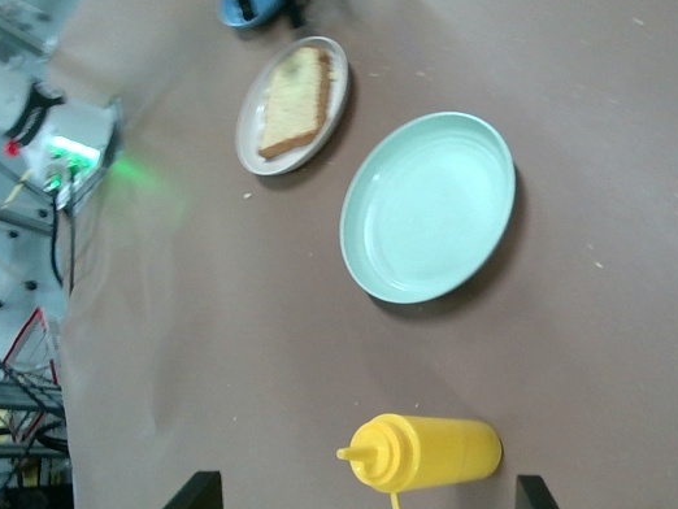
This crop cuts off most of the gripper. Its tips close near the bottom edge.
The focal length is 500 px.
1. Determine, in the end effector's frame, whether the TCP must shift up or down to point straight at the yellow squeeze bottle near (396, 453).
down
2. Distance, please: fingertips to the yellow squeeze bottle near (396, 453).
about 137 millimeters
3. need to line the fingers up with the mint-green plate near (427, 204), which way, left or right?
right
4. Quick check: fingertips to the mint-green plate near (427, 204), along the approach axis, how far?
about 368 millimeters
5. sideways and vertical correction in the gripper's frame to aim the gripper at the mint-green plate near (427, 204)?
36 millimeters to the right, 119 millimeters up
